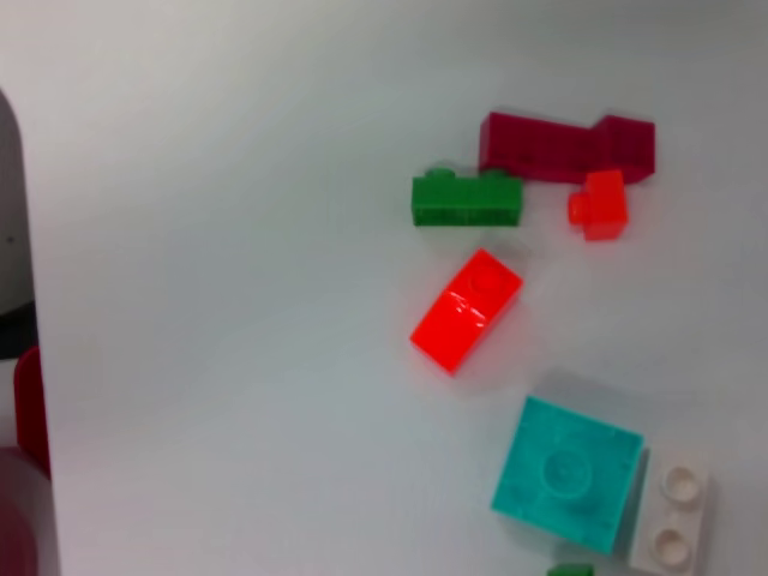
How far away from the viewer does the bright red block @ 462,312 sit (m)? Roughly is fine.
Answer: Approximately 0.20 m.
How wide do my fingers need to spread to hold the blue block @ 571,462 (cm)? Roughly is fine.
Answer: Around 3 cm across.
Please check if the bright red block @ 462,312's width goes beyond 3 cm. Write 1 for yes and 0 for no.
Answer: 0
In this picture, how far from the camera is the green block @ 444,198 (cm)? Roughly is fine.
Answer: The depth is 20 cm.
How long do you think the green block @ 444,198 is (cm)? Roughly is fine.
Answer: Around 3 cm, longest side.
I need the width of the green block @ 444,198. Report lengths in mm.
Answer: It's about 14 mm across.
